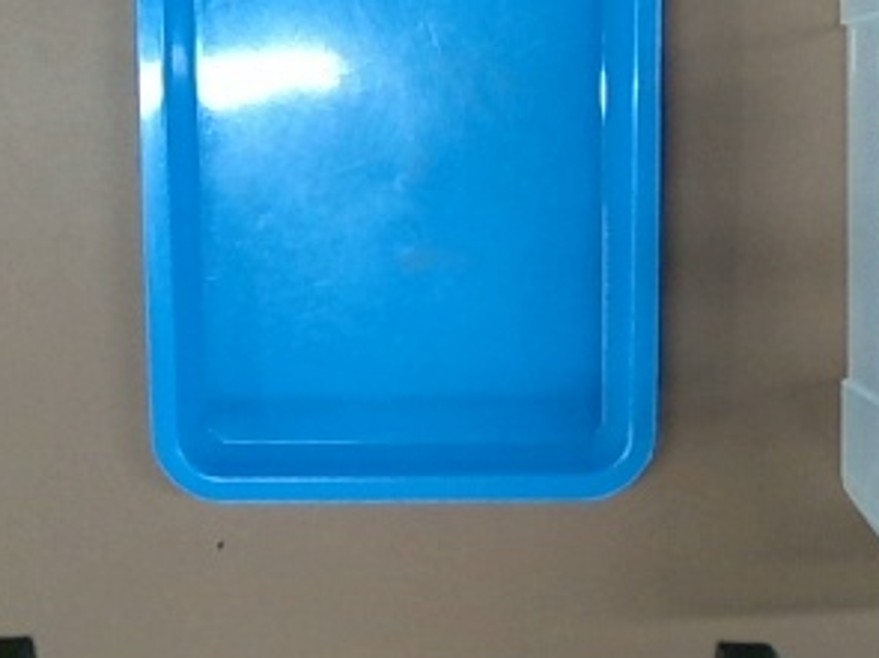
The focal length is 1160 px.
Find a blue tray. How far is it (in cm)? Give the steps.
Position in the image: (397, 174)
Edges: (144, 177), (659, 177)
Span in pixels = 659 - 144 = 515 px
Real span ≈ 26.4 cm
Distance from the camera = focal length × real span / span in pixels = 1160 × 26.4 / 515 = 59.5 cm
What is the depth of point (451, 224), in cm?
62.0
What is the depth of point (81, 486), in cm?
63.5
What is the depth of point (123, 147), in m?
0.615
